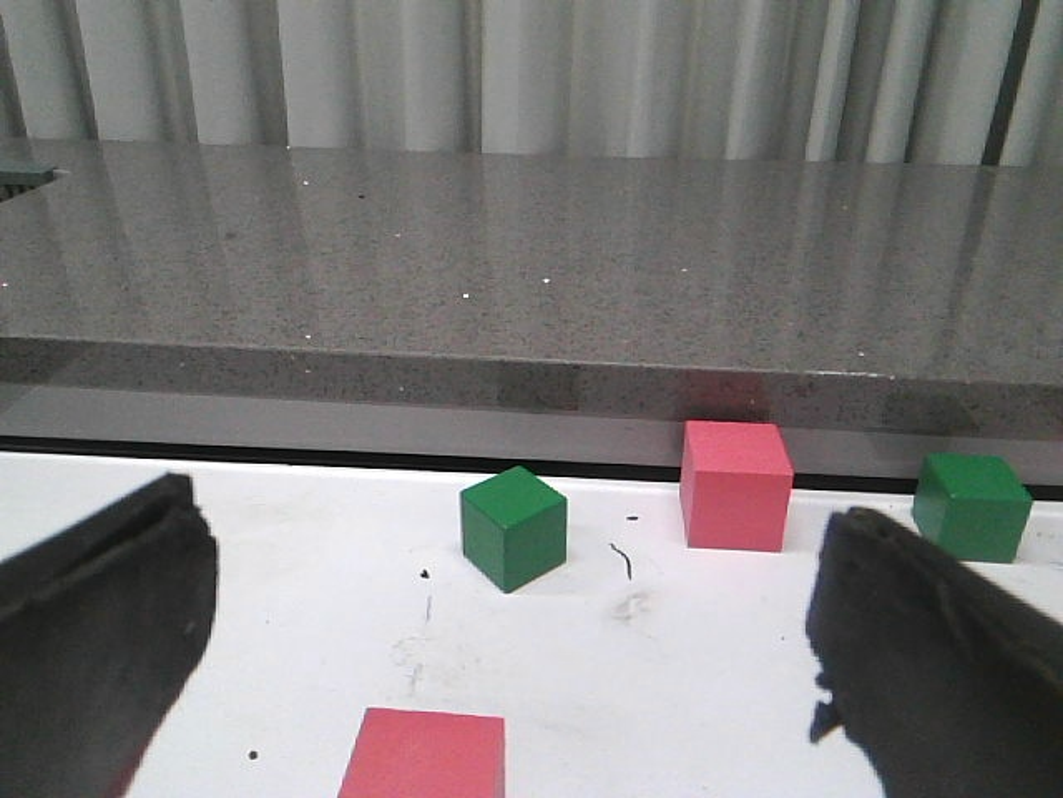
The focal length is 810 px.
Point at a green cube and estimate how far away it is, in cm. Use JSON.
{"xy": [515, 516], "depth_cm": 47.6}
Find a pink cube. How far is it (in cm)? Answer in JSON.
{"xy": [736, 482], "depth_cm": 49.9}
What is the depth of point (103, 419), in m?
0.61
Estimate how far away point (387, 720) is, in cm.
33.6
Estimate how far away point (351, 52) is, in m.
1.13
